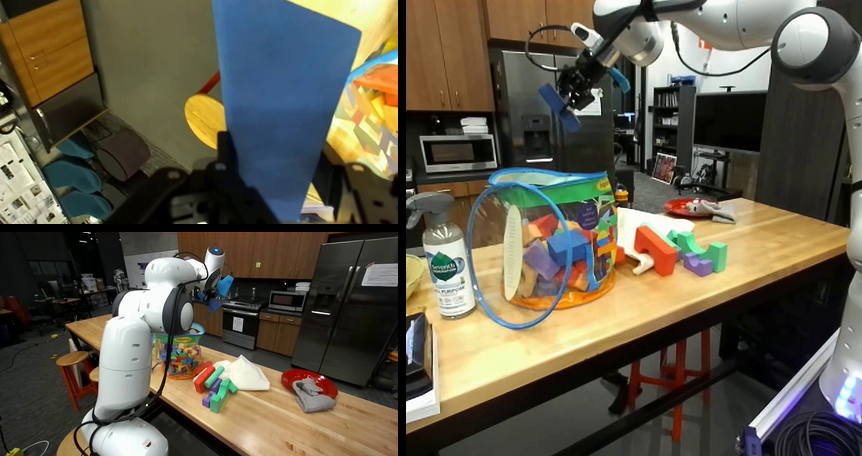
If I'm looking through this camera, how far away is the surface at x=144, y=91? 10 ft
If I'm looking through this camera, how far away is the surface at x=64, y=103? 11 ft
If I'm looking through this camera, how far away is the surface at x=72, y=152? 14 ft
